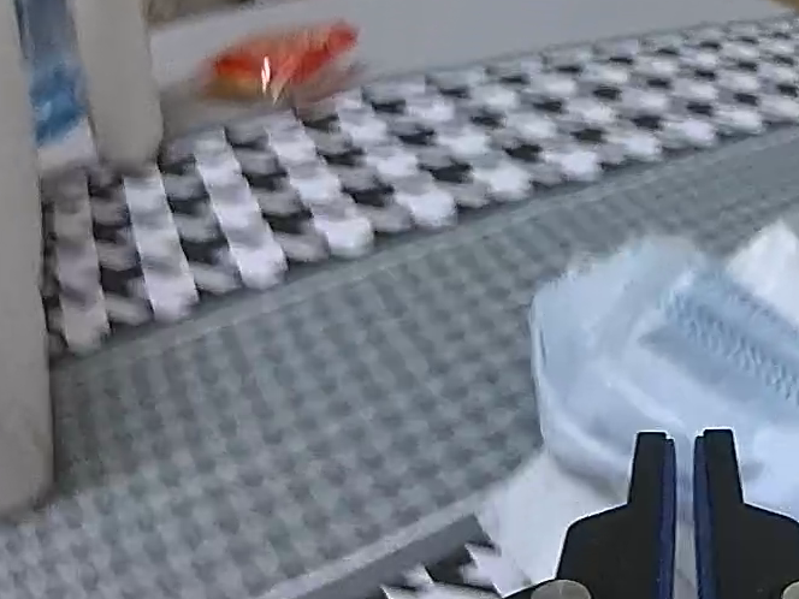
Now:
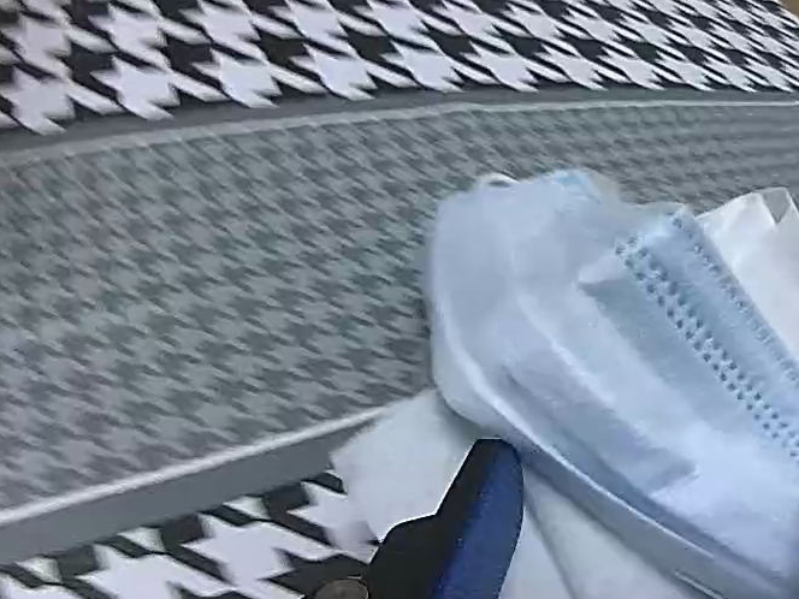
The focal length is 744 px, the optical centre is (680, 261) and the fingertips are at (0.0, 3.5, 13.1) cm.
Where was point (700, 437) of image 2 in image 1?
[768, 439]
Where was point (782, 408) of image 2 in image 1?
out of view
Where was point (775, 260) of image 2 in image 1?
out of view
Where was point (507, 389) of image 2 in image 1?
[601, 436]
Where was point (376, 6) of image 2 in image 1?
[444, 134]
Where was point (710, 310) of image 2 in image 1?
[749, 333]
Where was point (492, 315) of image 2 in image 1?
[578, 380]
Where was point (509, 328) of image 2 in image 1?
[591, 388]
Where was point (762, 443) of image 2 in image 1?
out of view
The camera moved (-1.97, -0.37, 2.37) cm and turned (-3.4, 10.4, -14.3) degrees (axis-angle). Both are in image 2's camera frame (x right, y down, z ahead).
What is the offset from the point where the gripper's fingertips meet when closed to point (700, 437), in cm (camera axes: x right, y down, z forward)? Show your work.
Same point in image 1: (768, 439)
Lens distortion: small
Corrected for the turn = (768, 439) rotated by (3.4, -10.4, 14.3) degrees = (593, 393)
Disparity in x = 593 - 700 = -107 px
Pixels from centre = 593 - 680 = -87 px
Depth = (focal length * move right - pixels from centre * move ahead) / disparity = (744 * (-1.97) - (-87) * 2.37) / (-107) = (-1465.68 - (-206.19)) / (-107) = -1259.49 / (-107) = 11.8 cm
Right of the camera = (x - centre x) * depth / focal length = (700 - 680) * 11.8 / 744 = 0.3 cm
Down from the camera = (y - centre y) * depth / focal length = (437 - 261) * 11.8 / 744 = 2.8 cm
Offset = (right, down, depth) - fingertips = (0.3, 2.8, 11.8) - (0.0, 3.5, 13.1) = (0.3, -0.7, -1.3) cm
If I closed now, would that point be between the fingertips? yes
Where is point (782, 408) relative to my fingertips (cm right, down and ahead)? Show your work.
Same point in image 1: out of view, so can't triangulate
Depth ~ 12.7 cm
Right of the camera = (x - centre x) * depth / focal length = (782 - 680) * 12.7 / 744 = 1.7 cm
Down from the camera = (y - centre y) * depth / focal length = (408 - 261) * 12.7 / 744 = 2.5 cm
Offset = (right, down, depth) - fingertips = (1.7, 2.5, 12.7) - (0.0, 3.5, 13.1) = (1.7, -1.0, -0.4) cm
If I closed now, would that point be between the fingertips? maybe
